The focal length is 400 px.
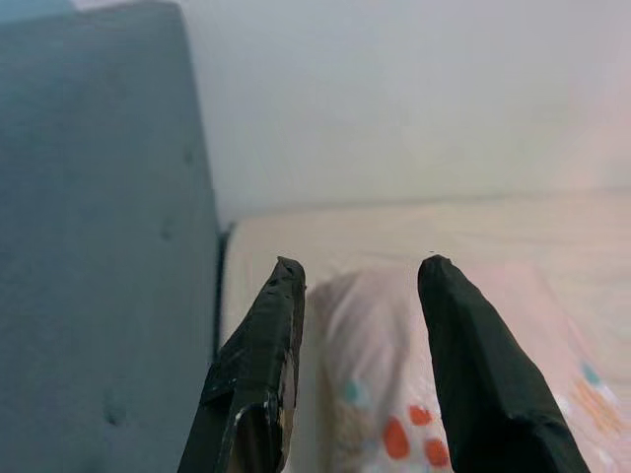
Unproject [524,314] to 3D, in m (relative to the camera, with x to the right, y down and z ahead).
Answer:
(0.273, 0.105, 0.531)

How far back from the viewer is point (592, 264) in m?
0.846

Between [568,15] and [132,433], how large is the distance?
1012mm

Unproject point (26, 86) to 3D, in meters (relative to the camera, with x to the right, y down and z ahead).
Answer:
(-0.163, -0.083, 0.224)

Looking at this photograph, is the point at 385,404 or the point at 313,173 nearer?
the point at 385,404

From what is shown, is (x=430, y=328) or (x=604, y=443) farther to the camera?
(x=604, y=443)

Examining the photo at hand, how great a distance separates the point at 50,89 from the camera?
0.808 feet

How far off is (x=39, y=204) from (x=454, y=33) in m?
0.821

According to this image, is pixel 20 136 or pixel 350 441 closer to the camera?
pixel 20 136

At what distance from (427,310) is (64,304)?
0.696 ft

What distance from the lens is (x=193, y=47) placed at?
29.80 inches

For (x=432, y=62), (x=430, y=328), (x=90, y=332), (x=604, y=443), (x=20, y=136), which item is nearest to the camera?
(x=430, y=328)

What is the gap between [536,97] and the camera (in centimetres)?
89.3

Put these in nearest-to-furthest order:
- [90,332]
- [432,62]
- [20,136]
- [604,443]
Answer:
[20,136] < [90,332] < [604,443] < [432,62]

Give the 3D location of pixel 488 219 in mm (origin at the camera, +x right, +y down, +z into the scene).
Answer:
(413, -39, 972)

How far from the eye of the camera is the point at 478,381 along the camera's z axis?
6.8 cm

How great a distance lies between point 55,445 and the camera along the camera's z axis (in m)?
0.201

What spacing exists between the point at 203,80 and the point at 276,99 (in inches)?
5.71

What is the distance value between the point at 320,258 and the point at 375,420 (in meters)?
0.423

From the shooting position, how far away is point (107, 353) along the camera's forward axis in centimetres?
27.2

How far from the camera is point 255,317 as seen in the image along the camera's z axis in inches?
3.01

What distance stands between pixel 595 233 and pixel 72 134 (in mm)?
1047

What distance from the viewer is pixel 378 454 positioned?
0.427 meters
